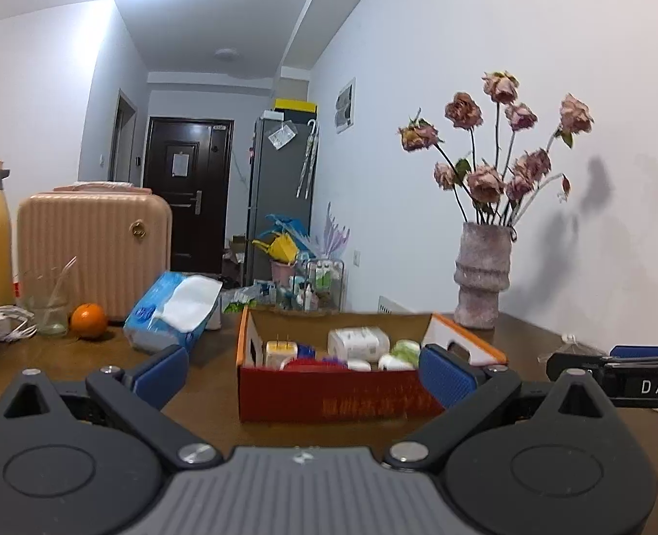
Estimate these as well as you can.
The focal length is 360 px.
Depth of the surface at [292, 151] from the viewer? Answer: 3.14 m.
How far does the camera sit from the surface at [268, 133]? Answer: 3.05 m.
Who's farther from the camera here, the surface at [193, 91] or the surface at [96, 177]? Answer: The surface at [193, 91].
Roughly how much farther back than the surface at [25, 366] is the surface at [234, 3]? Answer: 2.05 m.
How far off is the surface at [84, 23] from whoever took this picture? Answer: 1.97 m.
